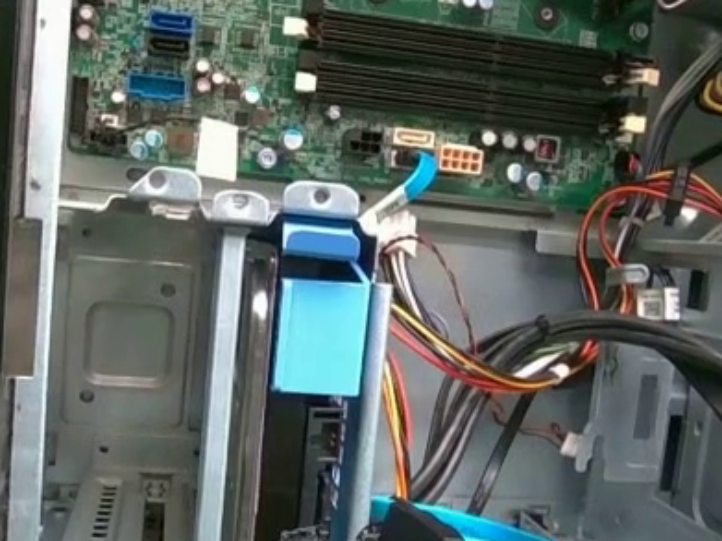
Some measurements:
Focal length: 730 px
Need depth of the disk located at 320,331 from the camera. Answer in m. 0.169 m.
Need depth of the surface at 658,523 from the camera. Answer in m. 0.307 m.
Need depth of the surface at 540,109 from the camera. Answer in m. 0.324 m.
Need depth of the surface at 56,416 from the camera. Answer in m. 0.301 m.
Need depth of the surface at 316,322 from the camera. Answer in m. 0.168 m.
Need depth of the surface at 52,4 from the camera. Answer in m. 0.140 m.
